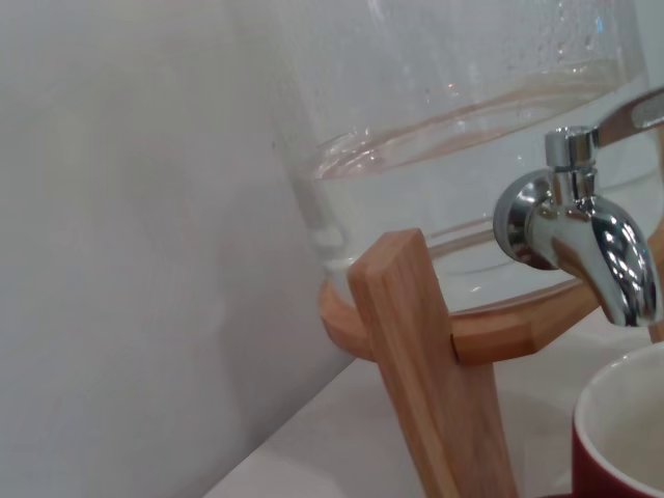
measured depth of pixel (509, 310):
22 centimeters
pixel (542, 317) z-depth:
21 centimeters
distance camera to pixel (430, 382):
20 centimeters
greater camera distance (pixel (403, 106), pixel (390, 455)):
Pixel (390, 455)
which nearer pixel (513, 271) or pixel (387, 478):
Pixel (513, 271)
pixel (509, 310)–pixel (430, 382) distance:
4 centimeters
